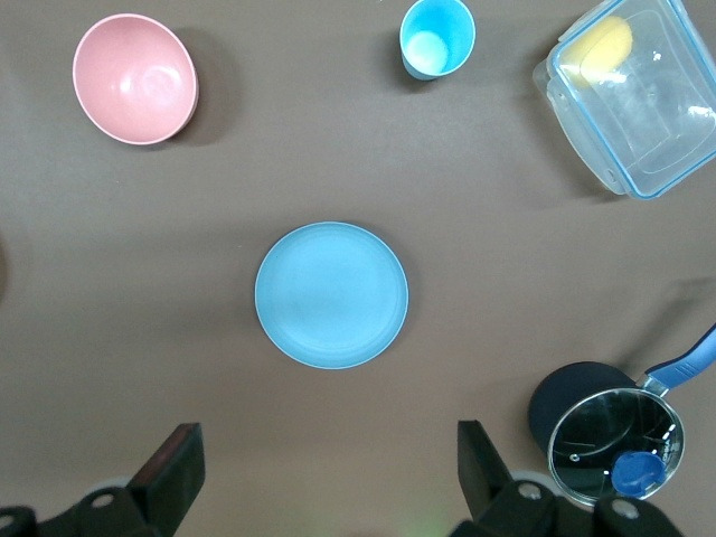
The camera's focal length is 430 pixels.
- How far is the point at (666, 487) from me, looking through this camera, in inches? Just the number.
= 25.8
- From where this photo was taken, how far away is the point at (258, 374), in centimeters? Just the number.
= 61.8
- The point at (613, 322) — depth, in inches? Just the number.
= 23.5
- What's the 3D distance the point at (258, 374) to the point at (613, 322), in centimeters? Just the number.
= 50.2
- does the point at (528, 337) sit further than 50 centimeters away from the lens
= Yes.
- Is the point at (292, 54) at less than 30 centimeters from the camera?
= No.
